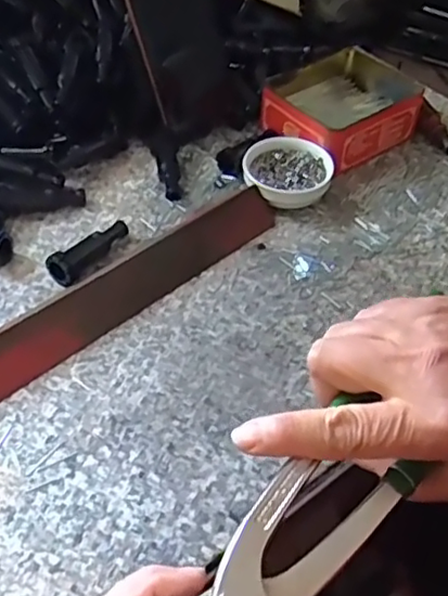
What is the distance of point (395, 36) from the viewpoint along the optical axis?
76.8 centimetres

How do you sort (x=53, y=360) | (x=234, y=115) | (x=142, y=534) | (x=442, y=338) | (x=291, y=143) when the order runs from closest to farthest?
1. (x=442, y=338)
2. (x=142, y=534)
3. (x=53, y=360)
4. (x=291, y=143)
5. (x=234, y=115)

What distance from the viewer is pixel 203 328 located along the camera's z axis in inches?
17.40

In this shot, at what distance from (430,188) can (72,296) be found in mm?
317

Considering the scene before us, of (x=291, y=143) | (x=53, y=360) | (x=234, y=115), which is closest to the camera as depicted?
(x=53, y=360)

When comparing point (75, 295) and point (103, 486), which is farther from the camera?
point (75, 295)

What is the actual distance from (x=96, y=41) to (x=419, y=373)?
45.7 centimetres

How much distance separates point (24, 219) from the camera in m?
0.51

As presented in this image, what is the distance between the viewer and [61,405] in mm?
403

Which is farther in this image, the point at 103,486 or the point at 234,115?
the point at 234,115

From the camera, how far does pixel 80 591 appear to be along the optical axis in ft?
1.09

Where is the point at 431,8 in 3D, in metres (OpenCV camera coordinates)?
(0.252, -0.353, 0.756)

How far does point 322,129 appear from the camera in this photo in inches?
20.61

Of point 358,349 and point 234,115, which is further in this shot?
point 234,115

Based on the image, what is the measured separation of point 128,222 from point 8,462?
0.684 feet

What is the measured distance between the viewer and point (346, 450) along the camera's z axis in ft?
0.81

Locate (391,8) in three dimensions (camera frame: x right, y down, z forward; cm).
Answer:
(20.4, -35.6, 76.3)

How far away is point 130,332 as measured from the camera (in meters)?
0.44

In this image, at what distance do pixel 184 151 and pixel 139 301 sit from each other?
0.18 m

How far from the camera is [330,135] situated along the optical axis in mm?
521

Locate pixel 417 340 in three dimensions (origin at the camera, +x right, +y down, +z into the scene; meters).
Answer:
(0.078, 0.017, 0.259)

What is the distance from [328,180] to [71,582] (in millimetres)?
338

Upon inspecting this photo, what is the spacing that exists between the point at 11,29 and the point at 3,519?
0.41 metres
